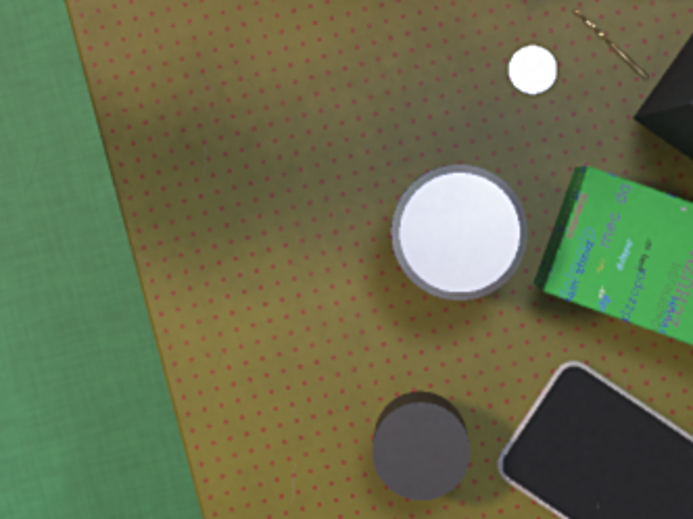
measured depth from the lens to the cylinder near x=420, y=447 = 1036 millimetres.
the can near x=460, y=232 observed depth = 964 millimetres.
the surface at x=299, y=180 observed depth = 1087 millimetres.
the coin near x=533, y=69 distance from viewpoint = 1079 millimetres.
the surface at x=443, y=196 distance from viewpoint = 964 millimetres.
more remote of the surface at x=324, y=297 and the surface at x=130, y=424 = The surface at x=130, y=424.
